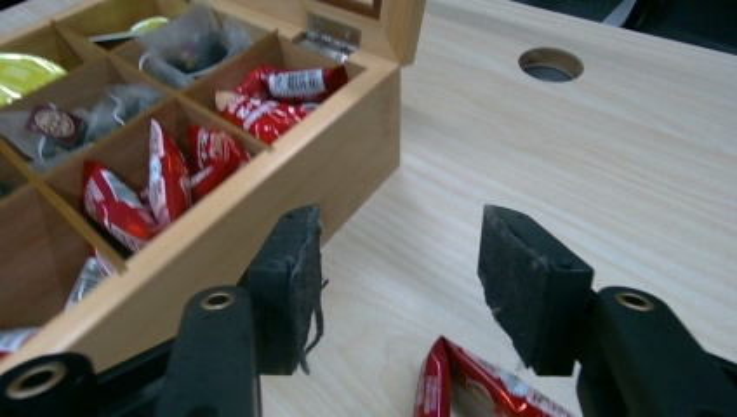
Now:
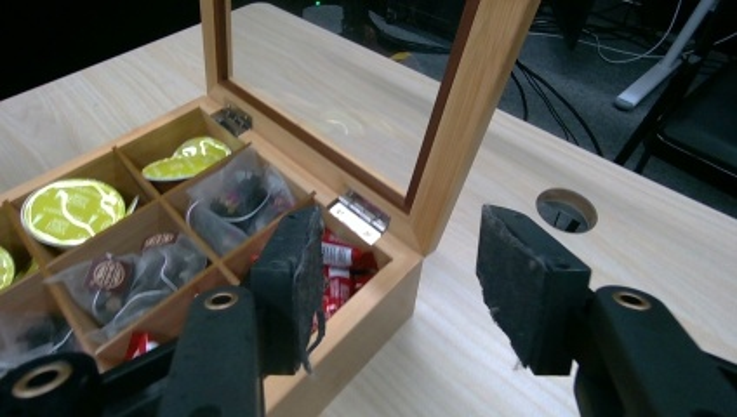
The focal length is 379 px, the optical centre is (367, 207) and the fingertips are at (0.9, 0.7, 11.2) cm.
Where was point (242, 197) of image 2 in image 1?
[200, 50]
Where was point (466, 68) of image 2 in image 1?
out of view
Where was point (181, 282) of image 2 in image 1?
[136, 114]
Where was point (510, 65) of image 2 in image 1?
out of view
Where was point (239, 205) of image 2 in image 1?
[197, 58]
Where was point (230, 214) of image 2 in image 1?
[189, 69]
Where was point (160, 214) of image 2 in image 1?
[109, 67]
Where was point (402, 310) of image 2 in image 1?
[386, 147]
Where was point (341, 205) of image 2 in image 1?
[308, 41]
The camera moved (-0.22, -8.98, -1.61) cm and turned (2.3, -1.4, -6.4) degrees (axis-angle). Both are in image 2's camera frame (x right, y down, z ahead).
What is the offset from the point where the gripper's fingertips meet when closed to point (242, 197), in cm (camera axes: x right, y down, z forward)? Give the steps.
In image 1: (200, 50)
Lens distortion: small
With the camera's turn undone = (200, 50) rotated by (-2.3, 1.4, 6.4) degrees = (231, 52)
Parallax in y = 52 - 197 = -145 px
Pixels from centre = 52 - 207 = -155 px
Depth = (focal length × move down - pixels from centre × move ahead) / parallax = (379 × (-8.98) - (-155) × (-1.61)) / (-145) = (-3403.42 - 249.55) / (-145) = -3652.97 / (-145) = 25.2 cm
Right of the camera = (x - centre x) × depth / focal length = (242 - 367) × 25.2 / 379 = -8.3 cm
Down from the camera = (y - centre y) × depth / focal length = (197 - 207) × 25.2 / 379 = -0.7 cm
Offset = (right, down, depth) - fingertips = (-8.3, -0.7, 25.2) - (0.9, 0.7, 11.2) = (-9.2, -1.4, 14.0) cm
Between the fingers? no
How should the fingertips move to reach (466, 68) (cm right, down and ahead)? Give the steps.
In image 1: out of view, so can't triangulate
Depth ≈ 15.4 cm
Right of the camera = (x - centre x) × depth / focal length = (466 - 367) × 15.4 / 379 = 4.0 cm
Down from the camera = (y - centre y) × depth / focal length = (68 - 207) × 15.4 / 379 = -5.6 cm
Offset = (right, down, depth) - fingertips = (4.0, -5.6, 15.4) - (0.9, 0.7, 11.2) = (3.1, -6.3, 4.2) cm
Between the fingers? no
